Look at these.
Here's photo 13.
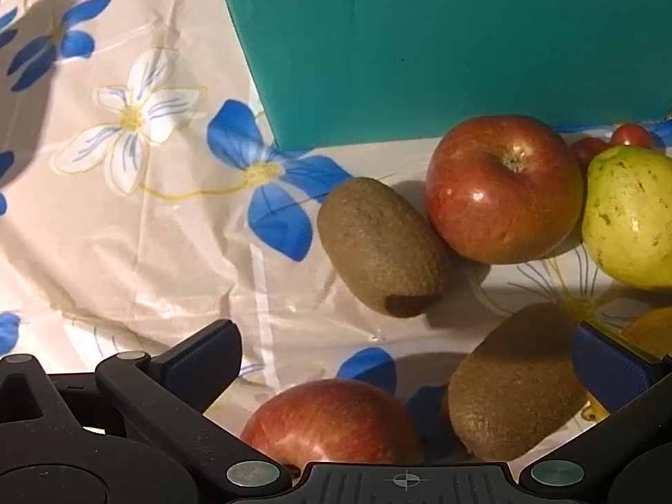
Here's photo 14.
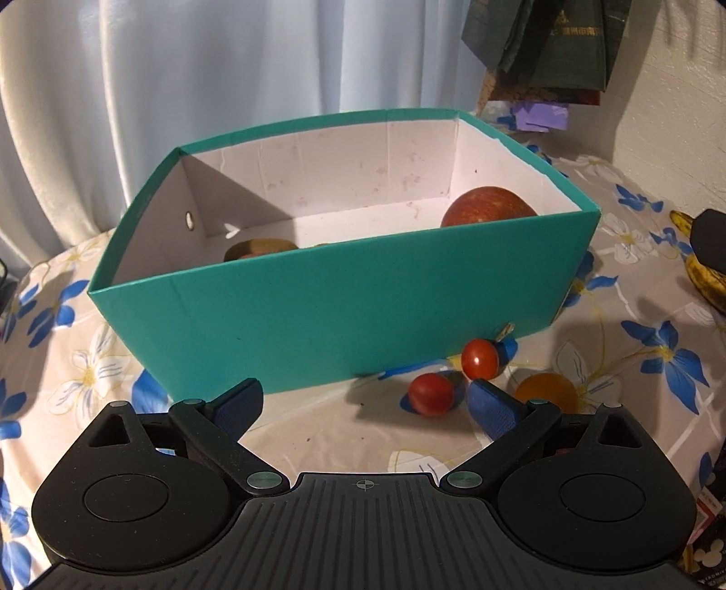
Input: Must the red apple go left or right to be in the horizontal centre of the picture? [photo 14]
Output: left
